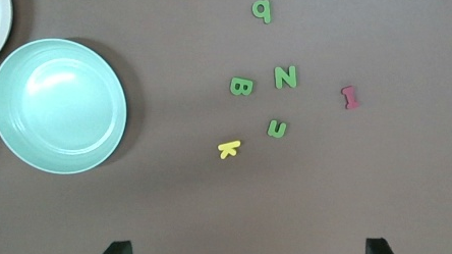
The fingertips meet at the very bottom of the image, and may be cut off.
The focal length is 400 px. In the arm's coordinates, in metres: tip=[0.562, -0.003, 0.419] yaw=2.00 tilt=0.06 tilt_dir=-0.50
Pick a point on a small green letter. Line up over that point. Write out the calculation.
Small green letter: at (261, 7)
Going straight down, the gripper lands at: (279, 98)
Error right in the picture ≈ -0.023 m
Error up in the picture ≈ 0.132 m
Picture right, in the arm's axes = (cos(yaw), sin(yaw)) = (cos(2.00), sin(2.00)) = (-0.416, 0.909)
Picture up, in the arm's axes = (-sin(yaw), cos(yaw)) = (-0.909, -0.416)
Move = error right × picture right + error up × picture up = -0.023 × (-0.416, 0.909) + 0.132 × (-0.909, -0.416) = (-0.110, -0.076) m
Goal = tip + move = (0.562, -0.003) + (-0.110, -0.076) = (0.452, -0.079) m
Distance to move = √((-0.110)² + (-0.076)²) = 0.134 m
Lined up to begin with (within 0.02 m)? 0.134 ≥ 0.02, so no
